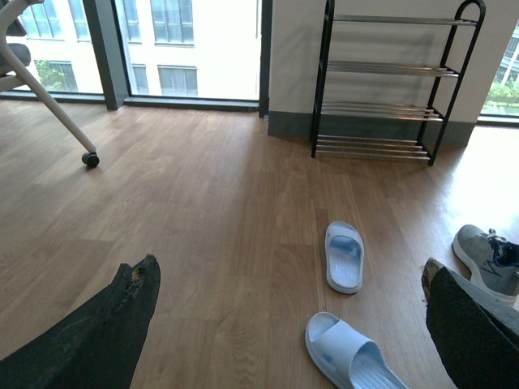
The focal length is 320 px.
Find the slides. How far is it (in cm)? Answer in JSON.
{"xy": [345, 256], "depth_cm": 81.1}
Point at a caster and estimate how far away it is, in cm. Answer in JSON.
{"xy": [90, 159], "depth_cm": 122.9}
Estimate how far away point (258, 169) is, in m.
1.24
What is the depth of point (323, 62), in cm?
120.5
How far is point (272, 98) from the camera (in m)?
1.43
